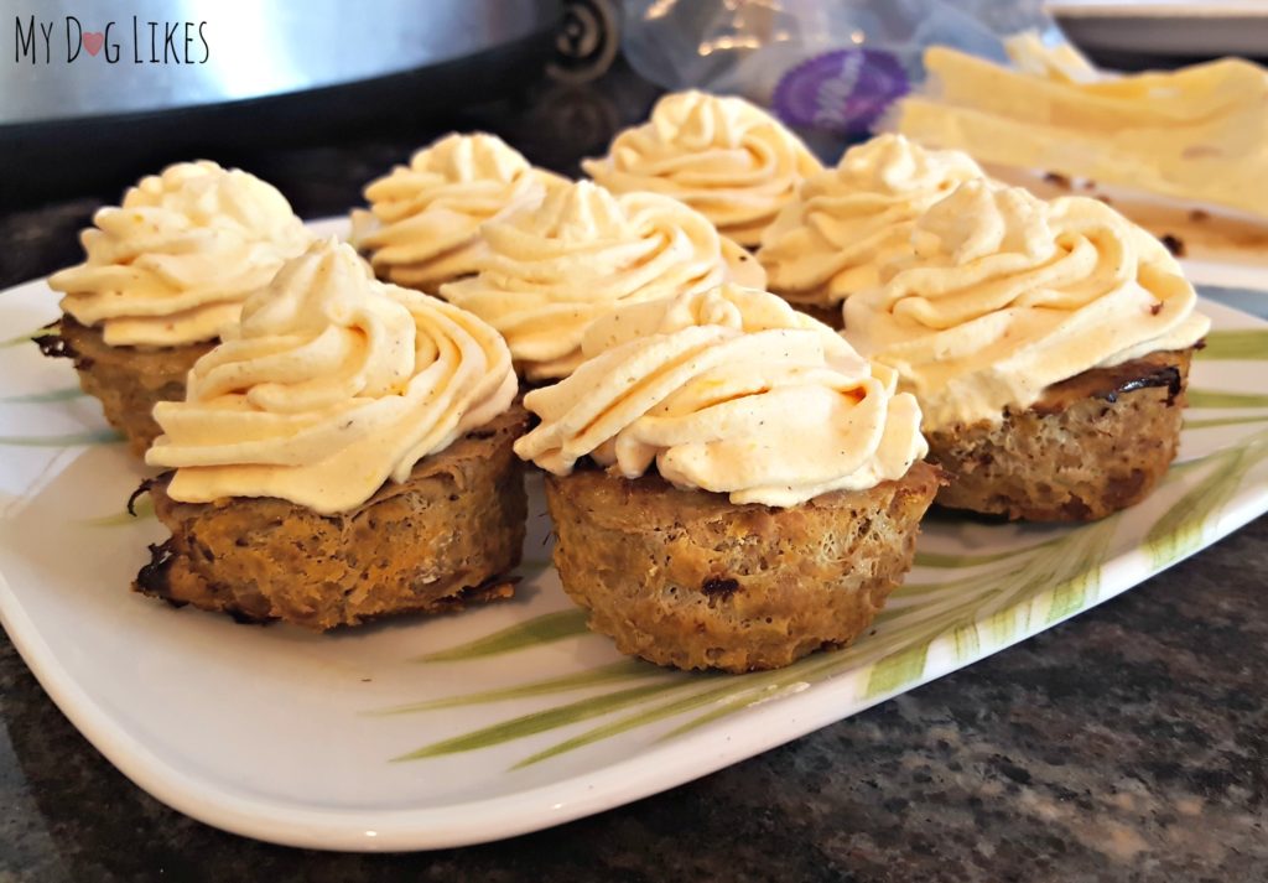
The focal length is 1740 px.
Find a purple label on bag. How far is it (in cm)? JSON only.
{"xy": [841, 91], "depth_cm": 63.7}
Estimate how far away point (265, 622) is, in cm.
32.5
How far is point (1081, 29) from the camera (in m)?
0.791
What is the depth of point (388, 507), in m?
0.317
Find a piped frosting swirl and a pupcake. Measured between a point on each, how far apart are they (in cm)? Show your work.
Piped frosting swirl: pixel (728, 404), depth ≈ 29.1 cm
Pupcake: pixel (728, 481), depth ≈ 28.9 cm
Gap in the image plane ≈ 1.3 cm
Depth gap = 29.1 - 28.9 = 0.2 cm
Straight-line distance = sqrt(gap in the image plane^2 + depth gap^2) = sqrt(1.3^2 + 0.2^2) = 1.3 cm
